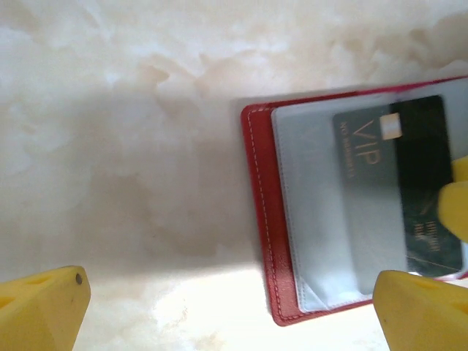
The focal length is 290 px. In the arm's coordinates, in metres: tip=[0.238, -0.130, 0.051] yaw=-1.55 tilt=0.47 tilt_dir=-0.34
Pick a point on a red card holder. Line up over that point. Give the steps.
Red card holder: pixel (262, 219)
Spot straight below the gripper: (215, 249)
Gap right in the picture ≈ 0.021 m
Gap up in the picture ≈ 0.014 m
Picture right, in the arm's axes = (cos(yaw), sin(yaw)) = (cos(-1.55), sin(-1.55)) = (0.021, -1.000)
Picture up, in the arm's axes = (-sin(yaw), cos(yaw)) = (1.000, 0.021)
Move = gap right * picture right + gap up * picture up = 0.021 * (0.021, -1.000) + 0.014 * (1.000, 0.021) = (0.014, -0.021) m
New position = tip + move = (0.238, -0.130) + (0.014, -0.021) = (0.252, -0.151) m
Length of the move = sqrt(0.014^2 + (-0.021)^2) = 0.025 m
Lined up before moving (within 0.02 m)? 0.025 >= 0.02, so no
